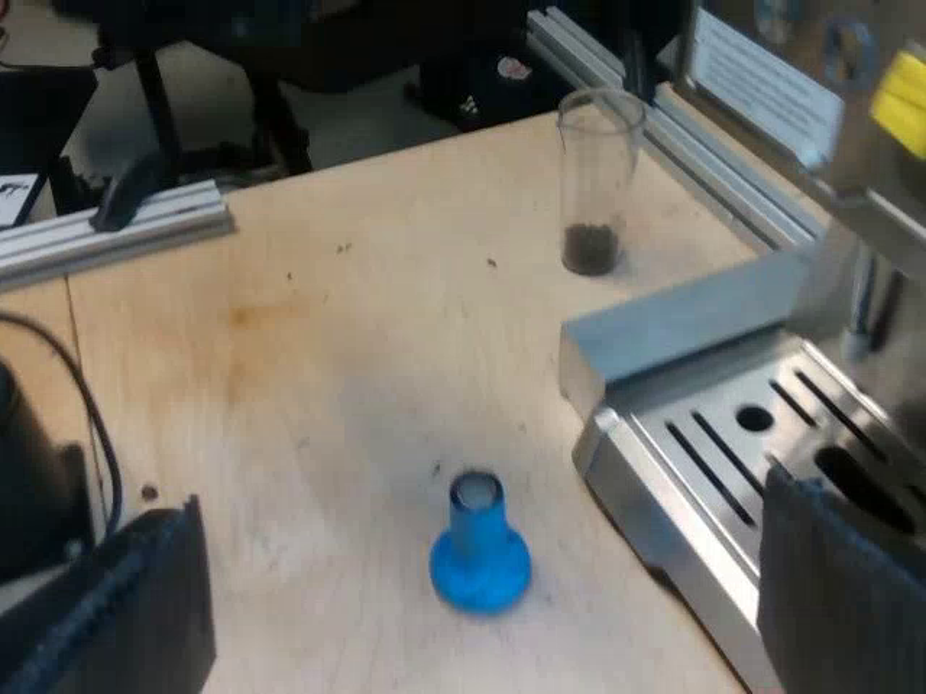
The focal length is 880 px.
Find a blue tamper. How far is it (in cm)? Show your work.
Pixel: (481, 550)
Opposite edges: (434, 542), (524, 542)
Span in pixels = 524 - 434 = 90 px
Real span: about 4.4 cm
Distance from the camera = focal length * real span / span in pixels = 880 * 4.4 / 90 = 43.0 cm
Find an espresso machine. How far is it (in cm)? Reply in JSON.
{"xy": [810, 130], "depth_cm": 26.7}
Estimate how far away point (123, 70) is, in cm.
215.9
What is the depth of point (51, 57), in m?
2.121
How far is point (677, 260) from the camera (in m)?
0.609
